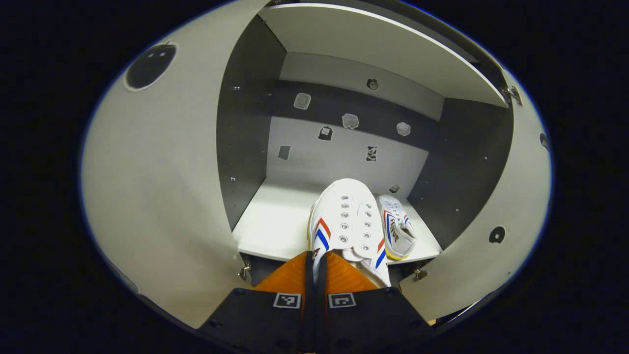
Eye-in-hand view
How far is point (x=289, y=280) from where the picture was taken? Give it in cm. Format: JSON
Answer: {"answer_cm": 8.2}
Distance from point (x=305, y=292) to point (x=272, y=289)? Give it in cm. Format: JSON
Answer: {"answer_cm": 2.0}
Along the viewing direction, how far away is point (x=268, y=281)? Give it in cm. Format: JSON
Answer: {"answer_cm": 7.9}
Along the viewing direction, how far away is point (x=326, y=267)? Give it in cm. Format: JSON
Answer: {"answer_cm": 9.9}
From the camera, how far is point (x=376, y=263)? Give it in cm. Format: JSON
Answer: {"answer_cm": 11.6}
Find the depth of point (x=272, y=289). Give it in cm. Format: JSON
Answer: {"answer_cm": 6.9}
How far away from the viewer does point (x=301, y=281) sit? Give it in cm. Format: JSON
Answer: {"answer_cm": 8.2}
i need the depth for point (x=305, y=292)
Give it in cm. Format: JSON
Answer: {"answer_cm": 6.8}
